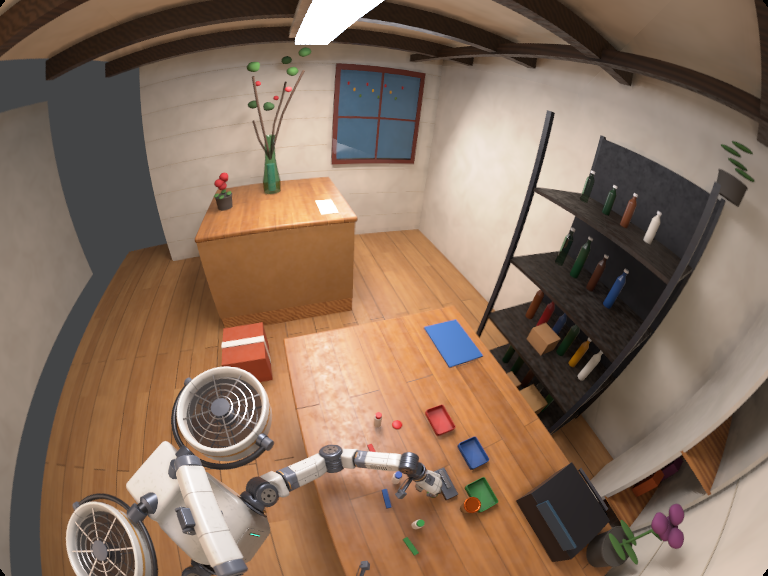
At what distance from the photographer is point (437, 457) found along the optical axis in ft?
3.313

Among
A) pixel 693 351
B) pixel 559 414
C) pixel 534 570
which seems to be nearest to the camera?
pixel 534 570

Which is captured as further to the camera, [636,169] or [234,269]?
[234,269]

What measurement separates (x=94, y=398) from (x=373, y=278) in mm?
3419

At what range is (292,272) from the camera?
2419mm

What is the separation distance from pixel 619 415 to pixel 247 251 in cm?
339.4

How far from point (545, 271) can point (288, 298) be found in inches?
85.31

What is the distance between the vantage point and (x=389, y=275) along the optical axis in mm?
3522

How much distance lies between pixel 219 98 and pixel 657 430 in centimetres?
513.1

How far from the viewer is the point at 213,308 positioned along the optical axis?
2750mm

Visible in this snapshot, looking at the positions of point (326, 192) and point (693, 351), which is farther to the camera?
point (326, 192)

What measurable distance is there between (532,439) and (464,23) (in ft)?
8.997

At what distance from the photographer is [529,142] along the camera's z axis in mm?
2219

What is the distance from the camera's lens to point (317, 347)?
1423 mm

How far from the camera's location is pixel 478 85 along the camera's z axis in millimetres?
2594

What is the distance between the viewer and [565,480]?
2.571 feet

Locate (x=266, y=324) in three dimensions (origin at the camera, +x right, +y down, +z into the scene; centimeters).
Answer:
(-116.3, 36.1, 266.1)

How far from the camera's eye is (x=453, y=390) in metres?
1.283

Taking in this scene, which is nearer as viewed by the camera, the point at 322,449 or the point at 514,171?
the point at 322,449

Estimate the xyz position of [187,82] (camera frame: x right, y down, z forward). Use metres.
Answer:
(-2.257, -2.360, 2.135)

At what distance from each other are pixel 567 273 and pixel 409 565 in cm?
196.5

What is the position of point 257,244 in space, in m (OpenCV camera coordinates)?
(-1.017, -0.350, 2.136)

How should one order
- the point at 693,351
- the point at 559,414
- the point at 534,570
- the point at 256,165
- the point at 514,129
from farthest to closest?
the point at 256,165 → the point at 514,129 → the point at 559,414 → the point at 693,351 → the point at 534,570
